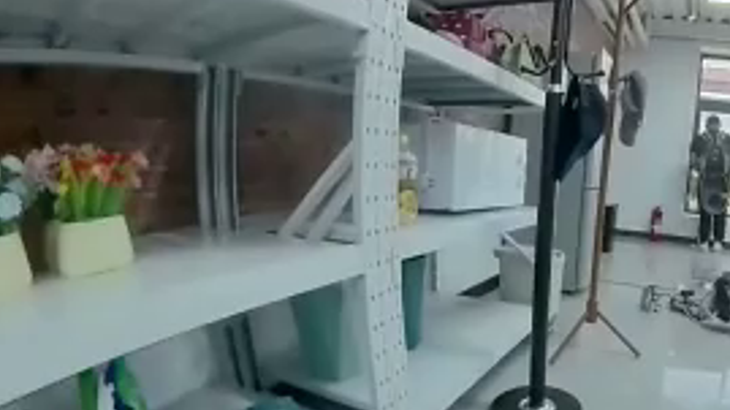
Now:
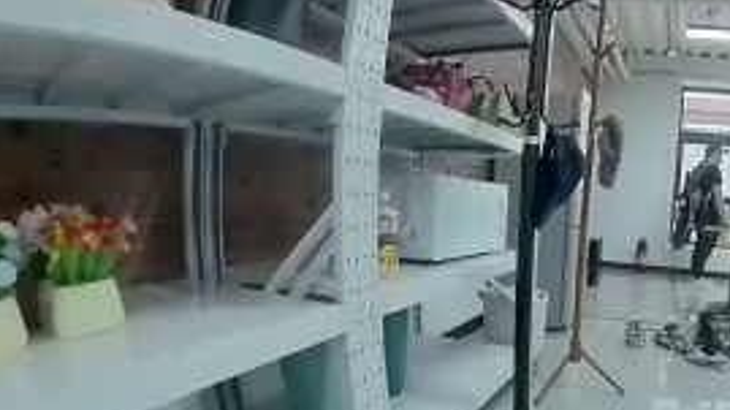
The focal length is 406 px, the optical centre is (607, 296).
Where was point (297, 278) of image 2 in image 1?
[312, 223]
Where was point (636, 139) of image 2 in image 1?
[655, 103]
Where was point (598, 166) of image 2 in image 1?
[619, 123]
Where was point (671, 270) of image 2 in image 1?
[686, 239]
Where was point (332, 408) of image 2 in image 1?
[347, 359]
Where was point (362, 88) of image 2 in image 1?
[385, 23]
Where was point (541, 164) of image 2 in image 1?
[564, 113]
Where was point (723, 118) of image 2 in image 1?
out of view
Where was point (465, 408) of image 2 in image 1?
[480, 364]
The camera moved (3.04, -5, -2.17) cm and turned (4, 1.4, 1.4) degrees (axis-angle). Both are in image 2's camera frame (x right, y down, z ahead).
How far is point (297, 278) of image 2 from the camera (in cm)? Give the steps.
Match in image 1: (312, 223)
Lens distortion: too large to triangulate
Estimated depth ≈ 75.7 cm
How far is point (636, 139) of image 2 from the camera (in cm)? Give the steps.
Match in image 1: (655, 103)
Lens distortion: too large to triangulate
Estimated depth ≈ 485.8 cm
